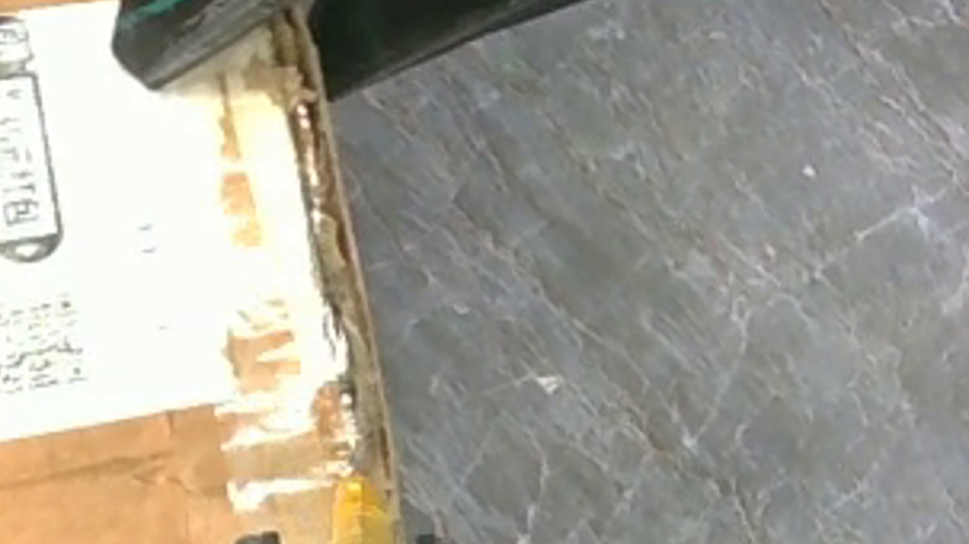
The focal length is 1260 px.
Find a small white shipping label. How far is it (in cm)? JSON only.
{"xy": [75, 180], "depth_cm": 21.8}
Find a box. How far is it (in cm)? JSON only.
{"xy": [132, 257], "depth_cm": 21.8}
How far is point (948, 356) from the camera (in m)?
0.344
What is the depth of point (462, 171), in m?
0.315
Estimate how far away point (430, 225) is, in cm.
31.2
